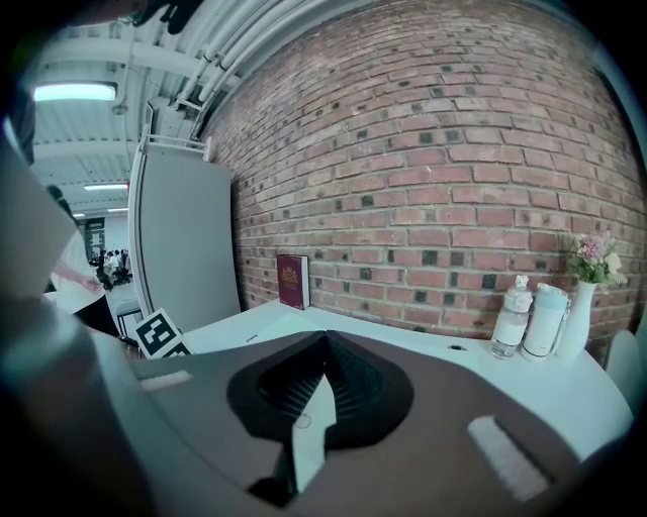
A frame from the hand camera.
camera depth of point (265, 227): 737 mm.
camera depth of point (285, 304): 648 mm.
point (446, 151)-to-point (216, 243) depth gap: 442 mm.
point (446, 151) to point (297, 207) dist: 546 mm.
